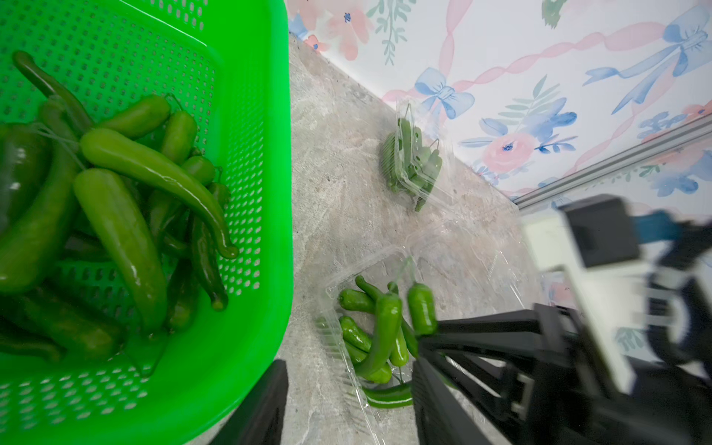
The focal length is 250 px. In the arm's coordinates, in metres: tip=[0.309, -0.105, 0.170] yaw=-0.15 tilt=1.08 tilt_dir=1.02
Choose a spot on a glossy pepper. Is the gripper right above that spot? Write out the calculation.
Glossy pepper: pixel (206, 269)
Going straight down, the gripper lands at: (242, 367)
Error right in the picture ≈ -0.047 m
Error up in the picture ≈ 0.059 m
Picture right, in the arm's axes = (cos(yaw), sin(yaw)) = (cos(-0.15), sin(-0.15)) = (0.989, -0.149)
Picture up, in the arm's axes = (-sin(yaw), cos(yaw)) = (0.149, 0.989)
Move = error right * picture right + error up * picture up = -0.047 * (0.989, -0.149) + 0.059 * (0.149, 0.989) = (-0.038, 0.065) m
Goal = tip + move = (0.309, -0.105) + (-0.038, 0.065) = (0.271, -0.040) m
Distance to move = sqrt((-0.038)^2 + 0.065^2) = 0.075 m
Lined up (within 0.02 m)? 0.075 >= 0.02, so no
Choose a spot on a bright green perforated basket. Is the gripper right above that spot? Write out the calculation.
Bright green perforated basket: pixel (201, 50)
Going straight down, the gripper lands at: (242, 367)
Error right in the picture ≈ -0.104 m
Error up in the picture ≈ 0.297 m
Picture right, in the arm's axes = (cos(yaw), sin(yaw)) = (cos(-0.15), sin(-0.15)) = (0.989, -0.149)
Picture up, in the arm's axes = (-sin(yaw), cos(yaw)) = (0.149, 0.989)
Move = error right * picture right + error up * picture up = -0.104 * (0.989, -0.149) + 0.297 * (0.149, 0.989) = (-0.059, 0.309) m
Goal = tip + move = (0.309, -0.105) + (-0.059, 0.309) = (0.250, 0.204) m
Distance to move = sqrt((-0.059)^2 + 0.309^2) = 0.315 m
Lined up (within 0.02 m)? 0.315 >= 0.02, so no
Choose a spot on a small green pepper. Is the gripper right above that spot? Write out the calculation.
Small green pepper: pixel (142, 118)
Going straight down, the gripper lands at: (242, 367)
Error right in the picture ≈ -0.115 m
Error up in the picture ≈ 0.162 m
Picture right, in the arm's axes = (cos(yaw), sin(yaw)) = (cos(-0.15), sin(-0.15)) = (0.989, -0.149)
Picture up, in the arm's axes = (-sin(yaw), cos(yaw)) = (0.149, 0.989)
Move = error right * picture right + error up * picture up = -0.115 * (0.989, -0.149) + 0.162 * (0.149, 0.989) = (-0.090, 0.177) m
Goal = tip + move = (0.309, -0.105) + (-0.090, 0.177) = (0.219, 0.072) m
Distance to move = sqrt((-0.090)^2 + 0.177^2) = 0.199 m
Lined up (within 0.02 m)? 0.199 >= 0.02, so no
